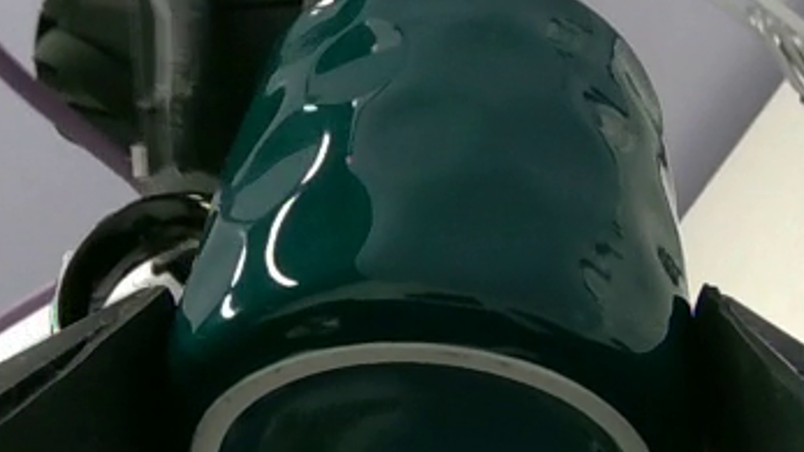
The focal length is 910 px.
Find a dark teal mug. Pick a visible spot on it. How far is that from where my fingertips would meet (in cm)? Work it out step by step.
Where the fingertips would meet: at (432, 313), depth ≈ 14.9 cm
Dark teal mug: at (434, 390), depth ≈ 12.4 cm
Ahead = object depth − fingertip depth = 12.4 − 14.9 = -2.5 cm
Right of the fingertips ≈ 0.1 cm
Down from the fingertips ≈ 0.7 cm
Distance = √(ahead² + right² + down²) = √((-2.5)² + 0.1² + 0.7²) = 2.6 cm
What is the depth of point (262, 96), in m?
0.165
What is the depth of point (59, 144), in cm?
70.4
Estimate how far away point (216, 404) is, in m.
0.124
